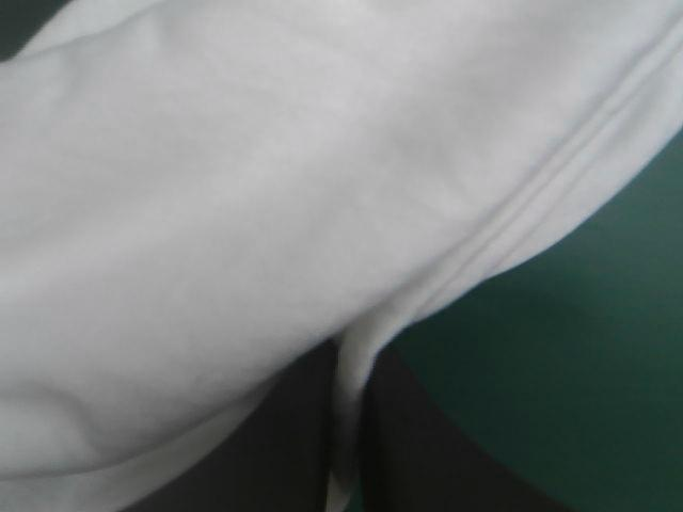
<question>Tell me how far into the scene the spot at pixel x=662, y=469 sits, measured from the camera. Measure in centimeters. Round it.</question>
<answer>11</answer>
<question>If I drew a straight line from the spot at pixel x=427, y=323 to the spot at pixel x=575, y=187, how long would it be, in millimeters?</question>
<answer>39</answer>
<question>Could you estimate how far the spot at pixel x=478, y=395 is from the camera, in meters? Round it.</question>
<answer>0.11</answer>
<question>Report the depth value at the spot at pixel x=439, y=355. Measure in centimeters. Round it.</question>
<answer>11</answer>
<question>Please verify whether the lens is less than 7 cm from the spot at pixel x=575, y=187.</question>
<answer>no</answer>
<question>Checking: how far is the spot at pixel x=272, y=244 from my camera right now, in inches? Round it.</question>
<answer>4</answer>
